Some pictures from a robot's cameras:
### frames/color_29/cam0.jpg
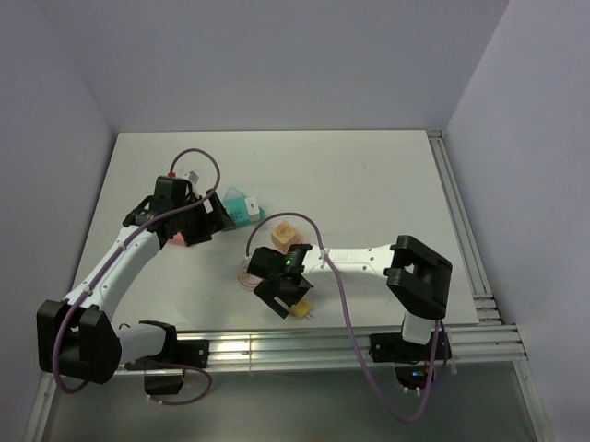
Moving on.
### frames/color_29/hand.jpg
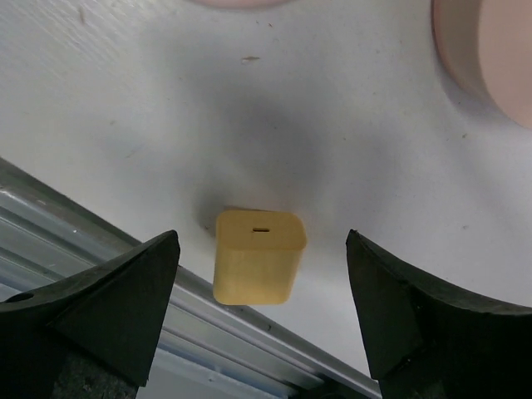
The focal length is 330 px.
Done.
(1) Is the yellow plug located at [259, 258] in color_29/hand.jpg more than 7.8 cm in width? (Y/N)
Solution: N
